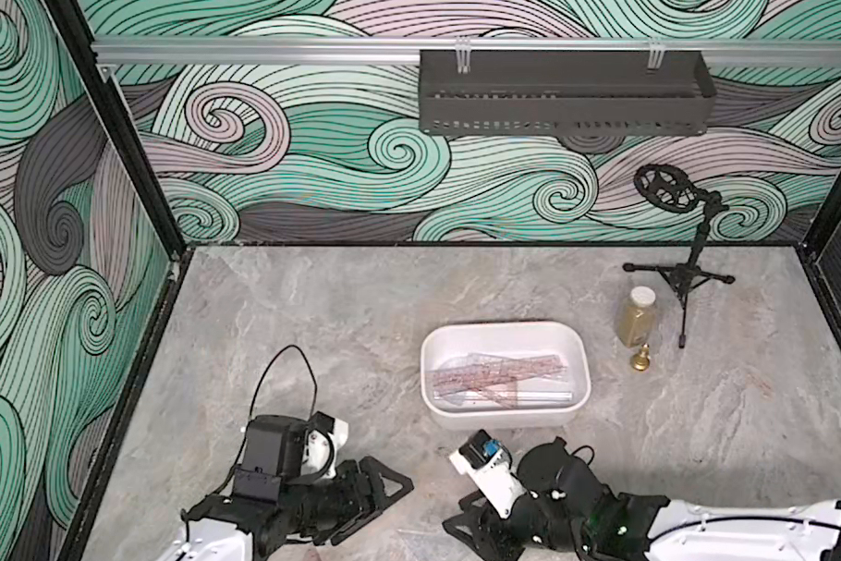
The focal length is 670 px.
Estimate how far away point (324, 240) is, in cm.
126.4
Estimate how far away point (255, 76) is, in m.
1.024
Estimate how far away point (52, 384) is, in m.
0.914
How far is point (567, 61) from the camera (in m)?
0.960
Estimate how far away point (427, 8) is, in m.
0.958
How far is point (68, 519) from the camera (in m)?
0.949
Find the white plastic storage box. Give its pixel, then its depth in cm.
(493, 374), 103.9 cm
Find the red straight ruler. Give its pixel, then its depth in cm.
(478, 371), 104.6 cm
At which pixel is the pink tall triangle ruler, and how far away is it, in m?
(503, 394), 1.026 m
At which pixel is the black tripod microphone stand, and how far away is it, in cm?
(672, 189), 98.5 cm
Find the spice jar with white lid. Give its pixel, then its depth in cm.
(637, 313), 103.2 cm
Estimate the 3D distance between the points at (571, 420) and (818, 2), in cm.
68.2
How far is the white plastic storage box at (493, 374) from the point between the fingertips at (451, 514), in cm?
26.7
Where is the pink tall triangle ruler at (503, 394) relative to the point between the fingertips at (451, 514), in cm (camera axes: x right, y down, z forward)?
7.5, -11.9, 20.1
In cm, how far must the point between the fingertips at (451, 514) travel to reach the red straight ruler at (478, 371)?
27.1
